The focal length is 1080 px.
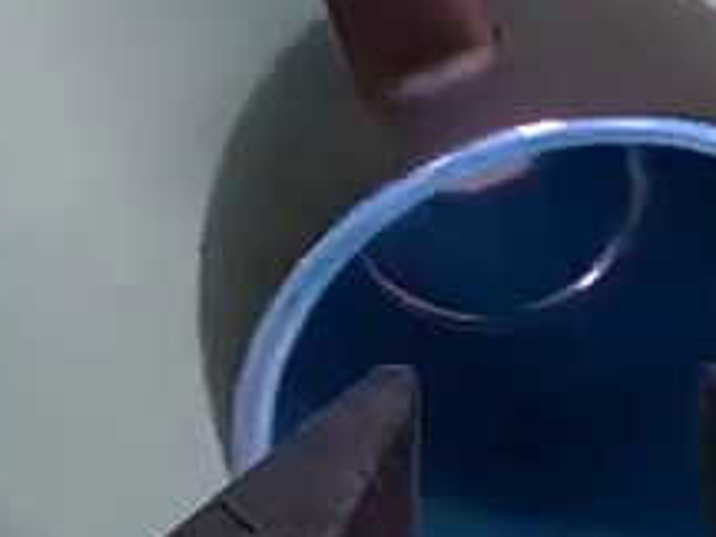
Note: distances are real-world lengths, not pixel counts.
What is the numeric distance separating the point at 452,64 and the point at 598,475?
0.097 metres

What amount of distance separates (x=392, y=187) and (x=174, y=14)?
108 mm

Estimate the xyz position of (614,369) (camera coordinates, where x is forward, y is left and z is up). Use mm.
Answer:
(215, -52, -20)

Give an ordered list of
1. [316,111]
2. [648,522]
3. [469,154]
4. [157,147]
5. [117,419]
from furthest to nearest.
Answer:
1. [117,419]
2. [157,147]
3. [648,522]
4. [316,111]
5. [469,154]

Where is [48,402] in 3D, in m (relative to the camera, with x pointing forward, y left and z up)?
(0.250, 0.068, -0.030)

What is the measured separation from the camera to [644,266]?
222mm

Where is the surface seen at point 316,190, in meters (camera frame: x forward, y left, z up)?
(0.133, 0.005, 0.010)

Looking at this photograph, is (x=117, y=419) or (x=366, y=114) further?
(x=117, y=419)

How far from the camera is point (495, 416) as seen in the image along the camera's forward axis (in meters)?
0.215

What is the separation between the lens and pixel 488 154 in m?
0.122

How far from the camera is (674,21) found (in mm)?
142

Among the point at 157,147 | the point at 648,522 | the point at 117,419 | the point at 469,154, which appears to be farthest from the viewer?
the point at 117,419

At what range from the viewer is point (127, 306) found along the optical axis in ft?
0.790

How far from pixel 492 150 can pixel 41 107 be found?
0.422 feet

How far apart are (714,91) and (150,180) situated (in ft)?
0.435

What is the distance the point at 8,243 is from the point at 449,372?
96 millimetres

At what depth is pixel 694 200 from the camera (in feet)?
0.683

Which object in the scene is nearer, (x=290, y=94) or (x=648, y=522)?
(x=290, y=94)

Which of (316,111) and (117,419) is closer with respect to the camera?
(316,111)

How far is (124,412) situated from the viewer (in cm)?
25.1

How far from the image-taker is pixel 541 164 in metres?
0.224

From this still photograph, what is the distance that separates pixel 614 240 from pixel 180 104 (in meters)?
0.095

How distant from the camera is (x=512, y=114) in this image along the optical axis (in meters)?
0.123
